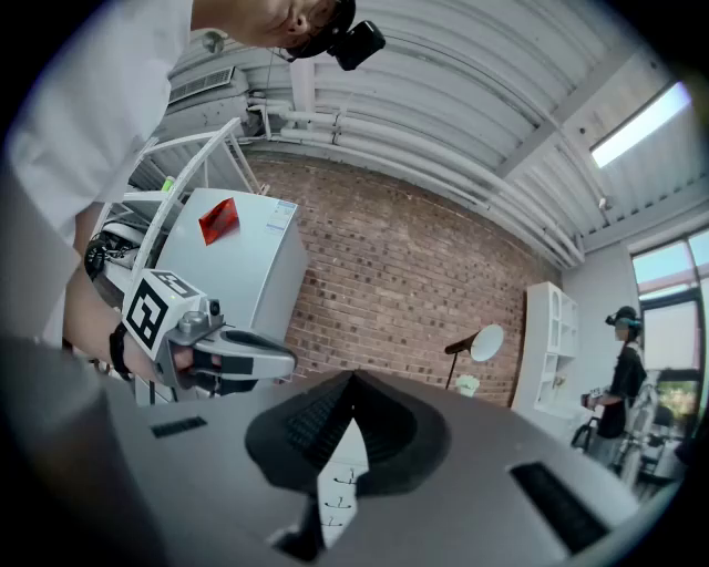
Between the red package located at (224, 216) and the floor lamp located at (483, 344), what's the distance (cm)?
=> 106 cm.
